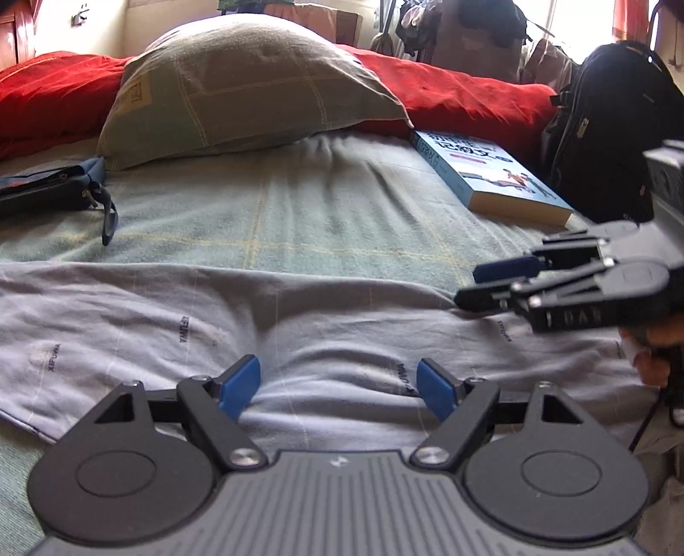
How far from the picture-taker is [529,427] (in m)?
0.062

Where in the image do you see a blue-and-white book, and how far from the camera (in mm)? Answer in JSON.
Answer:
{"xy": [491, 175], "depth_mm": 388}

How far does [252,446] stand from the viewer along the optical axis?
0.062 m

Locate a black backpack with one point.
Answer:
(616, 119)

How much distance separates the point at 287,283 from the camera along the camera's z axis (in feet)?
0.629

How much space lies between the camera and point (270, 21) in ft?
1.333

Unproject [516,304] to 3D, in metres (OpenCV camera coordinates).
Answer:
(0.104, 0.009, 0.166)

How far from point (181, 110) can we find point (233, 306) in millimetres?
297

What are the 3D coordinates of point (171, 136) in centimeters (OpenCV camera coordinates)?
(-20.2, -18.4, 31.7)

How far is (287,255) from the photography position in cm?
22.3

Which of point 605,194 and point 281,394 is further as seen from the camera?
point 605,194

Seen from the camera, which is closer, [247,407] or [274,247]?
[247,407]

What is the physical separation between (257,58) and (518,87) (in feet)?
2.288

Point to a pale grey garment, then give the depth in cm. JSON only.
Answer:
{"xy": [299, 308], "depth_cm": 18.2}

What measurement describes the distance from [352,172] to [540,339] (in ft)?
0.888

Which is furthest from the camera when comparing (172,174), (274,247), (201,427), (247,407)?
(172,174)

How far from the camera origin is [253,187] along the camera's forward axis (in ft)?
0.969

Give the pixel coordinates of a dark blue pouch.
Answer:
(46, 192)

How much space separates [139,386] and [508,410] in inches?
4.70

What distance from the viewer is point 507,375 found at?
161 mm

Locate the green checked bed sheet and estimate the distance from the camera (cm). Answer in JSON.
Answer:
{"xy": [299, 213], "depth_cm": 27.0}

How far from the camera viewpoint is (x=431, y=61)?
125.9 cm

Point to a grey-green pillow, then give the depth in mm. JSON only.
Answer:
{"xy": [248, 86], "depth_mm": 331}
